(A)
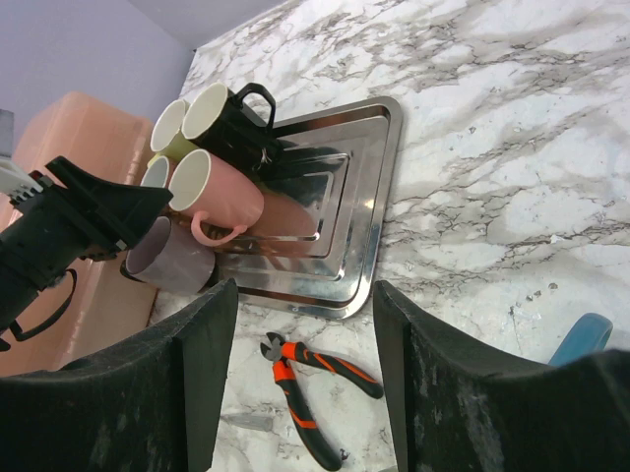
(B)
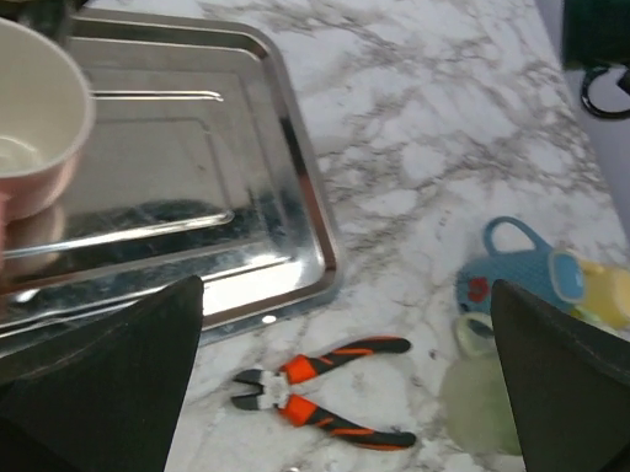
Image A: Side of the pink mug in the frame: left.
